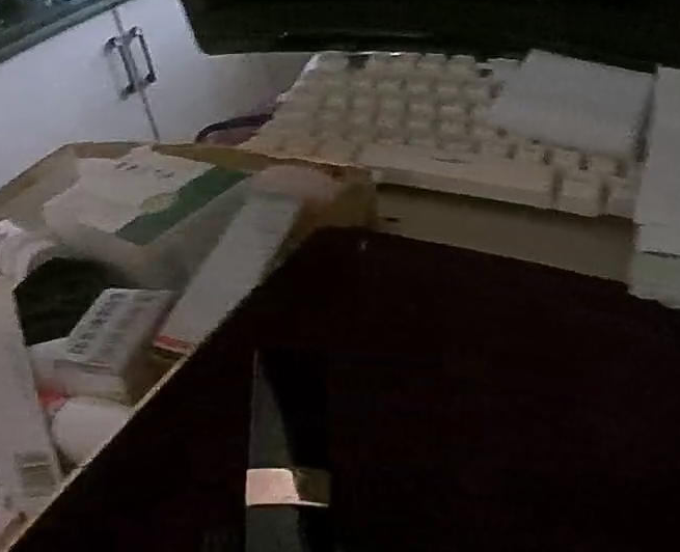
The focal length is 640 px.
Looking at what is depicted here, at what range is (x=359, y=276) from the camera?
269 mm

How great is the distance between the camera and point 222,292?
240 millimetres

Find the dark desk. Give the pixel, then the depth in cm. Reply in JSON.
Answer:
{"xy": [605, 458], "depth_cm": 18.4}

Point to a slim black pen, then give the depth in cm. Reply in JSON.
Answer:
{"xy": [275, 509], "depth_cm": 11.0}

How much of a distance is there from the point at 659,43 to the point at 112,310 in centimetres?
31.7

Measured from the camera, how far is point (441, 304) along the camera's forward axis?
0.827ft

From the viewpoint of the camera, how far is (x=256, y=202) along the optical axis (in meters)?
0.275

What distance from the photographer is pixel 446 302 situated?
0.252 meters

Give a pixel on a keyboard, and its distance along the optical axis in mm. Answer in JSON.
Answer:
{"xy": [447, 115], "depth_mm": 348}

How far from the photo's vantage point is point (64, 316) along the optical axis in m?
0.258

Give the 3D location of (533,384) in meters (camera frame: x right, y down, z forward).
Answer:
(0.067, 0.036, 0.213)

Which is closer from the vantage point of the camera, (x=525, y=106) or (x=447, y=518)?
(x=447, y=518)

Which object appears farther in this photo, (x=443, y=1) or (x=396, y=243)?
(x=443, y=1)

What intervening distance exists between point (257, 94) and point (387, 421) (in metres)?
1.388

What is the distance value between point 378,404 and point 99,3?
1.127 metres

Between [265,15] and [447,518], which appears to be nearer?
[447,518]

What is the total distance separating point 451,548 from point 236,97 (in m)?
1.381

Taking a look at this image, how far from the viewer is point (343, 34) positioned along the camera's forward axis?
1.361 ft

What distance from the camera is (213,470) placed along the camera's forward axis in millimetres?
182

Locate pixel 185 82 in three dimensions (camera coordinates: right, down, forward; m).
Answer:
(-0.315, -0.418, 1.292)
